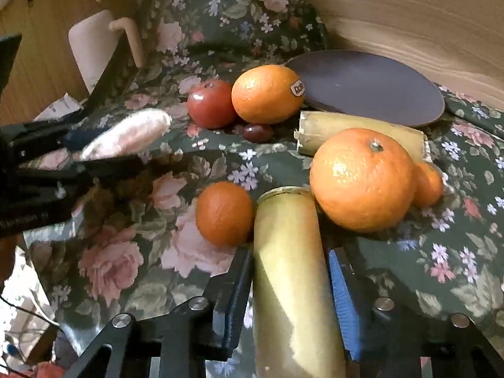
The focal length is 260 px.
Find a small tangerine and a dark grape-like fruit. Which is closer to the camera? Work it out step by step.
Small tangerine: pixel (224, 214), depth ≈ 13.3 cm
Dark grape-like fruit: pixel (257, 132), depth ≈ 21.8 cm
Comparison: 13.3 < 21.8
Closer: small tangerine
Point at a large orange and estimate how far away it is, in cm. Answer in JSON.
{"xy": [362, 178], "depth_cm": 12.9}
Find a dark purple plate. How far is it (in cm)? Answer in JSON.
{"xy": [371, 87], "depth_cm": 28.7}
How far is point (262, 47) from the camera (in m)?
0.33
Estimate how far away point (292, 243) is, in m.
0.11
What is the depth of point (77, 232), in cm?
15.5
